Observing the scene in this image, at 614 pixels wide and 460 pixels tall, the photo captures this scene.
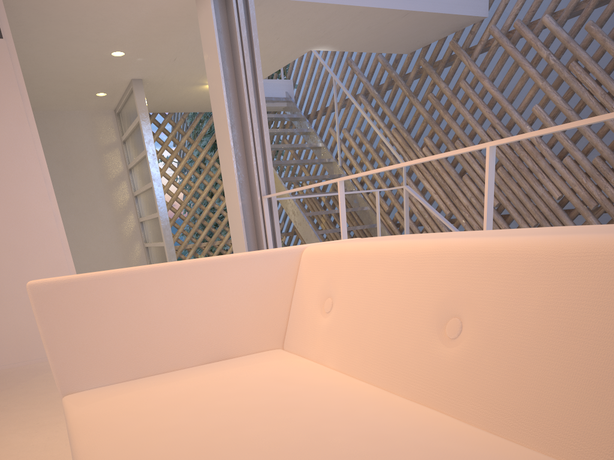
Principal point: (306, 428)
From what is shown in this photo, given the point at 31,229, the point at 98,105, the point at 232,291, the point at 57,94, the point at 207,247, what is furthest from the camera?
the point at 207,247

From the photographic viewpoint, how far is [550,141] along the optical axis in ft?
7.34

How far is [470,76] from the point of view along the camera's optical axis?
4.28 meters

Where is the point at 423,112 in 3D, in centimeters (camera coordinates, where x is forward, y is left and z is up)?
(268, -63, 171)

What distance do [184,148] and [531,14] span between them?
239cm

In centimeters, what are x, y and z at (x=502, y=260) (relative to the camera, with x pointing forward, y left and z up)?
(42, -17, 14)

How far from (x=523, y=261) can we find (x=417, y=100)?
2860 mm

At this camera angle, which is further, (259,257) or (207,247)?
(207,247)

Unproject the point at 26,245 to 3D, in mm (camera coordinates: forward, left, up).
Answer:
(1699, 965, 630)

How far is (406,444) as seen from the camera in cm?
39

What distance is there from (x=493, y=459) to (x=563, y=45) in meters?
2.56

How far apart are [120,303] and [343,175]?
3096 mm

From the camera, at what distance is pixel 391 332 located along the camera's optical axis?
55 cm

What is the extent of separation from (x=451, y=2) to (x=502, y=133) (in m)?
0.59

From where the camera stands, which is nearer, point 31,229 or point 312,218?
point 31,229

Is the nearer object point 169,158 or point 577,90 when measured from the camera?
point 577,90

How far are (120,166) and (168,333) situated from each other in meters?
3.25

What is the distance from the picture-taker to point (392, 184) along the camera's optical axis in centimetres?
309

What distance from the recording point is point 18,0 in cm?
167

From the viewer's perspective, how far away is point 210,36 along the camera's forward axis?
170cm

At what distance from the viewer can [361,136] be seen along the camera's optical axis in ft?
10.2

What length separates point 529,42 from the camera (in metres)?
2.14

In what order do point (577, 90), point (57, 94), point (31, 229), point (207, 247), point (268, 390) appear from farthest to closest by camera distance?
point (207, 247) → point (57, 94) → point (577, 90) → point (31, 229) → point (268, 390)
